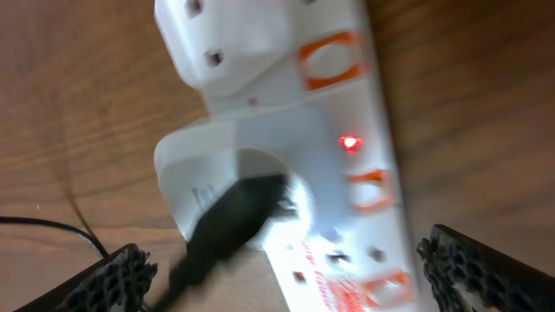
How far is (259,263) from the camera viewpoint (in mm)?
185

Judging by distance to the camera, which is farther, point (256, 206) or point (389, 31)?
point (389, 31)

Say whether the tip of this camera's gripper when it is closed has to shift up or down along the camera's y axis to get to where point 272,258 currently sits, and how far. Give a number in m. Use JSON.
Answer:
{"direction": "down", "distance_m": 0.019}

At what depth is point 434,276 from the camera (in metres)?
0.090

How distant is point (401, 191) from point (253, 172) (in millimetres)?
88

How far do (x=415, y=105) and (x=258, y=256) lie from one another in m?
0.129

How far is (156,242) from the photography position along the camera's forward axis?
0.204 meters

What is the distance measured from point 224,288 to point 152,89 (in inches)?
5.75

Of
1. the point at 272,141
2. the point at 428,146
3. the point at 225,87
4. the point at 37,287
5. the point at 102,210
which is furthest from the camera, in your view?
the point at 37,287

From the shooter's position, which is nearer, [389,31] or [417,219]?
[389,31]

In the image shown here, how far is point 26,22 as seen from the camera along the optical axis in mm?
156

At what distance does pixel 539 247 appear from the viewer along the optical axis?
5.24 inches

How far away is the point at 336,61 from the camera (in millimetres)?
97

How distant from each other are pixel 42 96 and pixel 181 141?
14.7 cm

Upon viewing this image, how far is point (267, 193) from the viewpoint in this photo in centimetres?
8.5

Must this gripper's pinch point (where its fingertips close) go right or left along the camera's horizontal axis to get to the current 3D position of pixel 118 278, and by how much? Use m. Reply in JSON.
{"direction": "left", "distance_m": 0.045}

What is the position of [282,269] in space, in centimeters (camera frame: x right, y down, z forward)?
(0.4, 6.0, 14.7)

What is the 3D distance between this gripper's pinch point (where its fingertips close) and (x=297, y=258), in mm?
51

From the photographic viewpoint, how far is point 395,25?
11.1 cm

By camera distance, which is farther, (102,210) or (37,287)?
(37,287)

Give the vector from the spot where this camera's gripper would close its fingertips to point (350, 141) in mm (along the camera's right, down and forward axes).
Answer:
(29, -40, 14)

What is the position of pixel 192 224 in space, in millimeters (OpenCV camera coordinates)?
(-30, 25, 102)

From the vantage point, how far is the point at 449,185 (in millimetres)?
133

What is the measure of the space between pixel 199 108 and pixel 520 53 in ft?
0.460

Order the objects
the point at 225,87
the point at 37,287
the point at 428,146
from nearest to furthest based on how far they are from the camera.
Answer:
the point at 225,87
the point at 428,146
the point at 37,287

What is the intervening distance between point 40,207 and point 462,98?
0.972 feet

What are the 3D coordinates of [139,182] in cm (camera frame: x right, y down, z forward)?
(-8.9, 1.8, 18.4)
